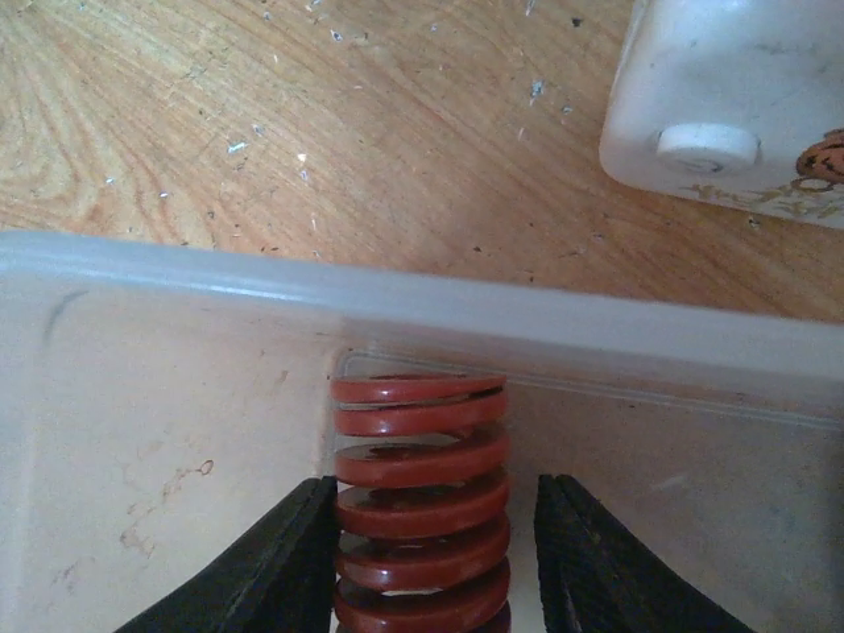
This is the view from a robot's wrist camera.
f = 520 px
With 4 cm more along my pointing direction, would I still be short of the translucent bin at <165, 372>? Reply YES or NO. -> NO
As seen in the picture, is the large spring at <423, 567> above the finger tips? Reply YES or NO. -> NO
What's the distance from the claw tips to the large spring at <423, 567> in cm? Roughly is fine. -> 2
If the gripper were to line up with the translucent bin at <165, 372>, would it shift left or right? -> left
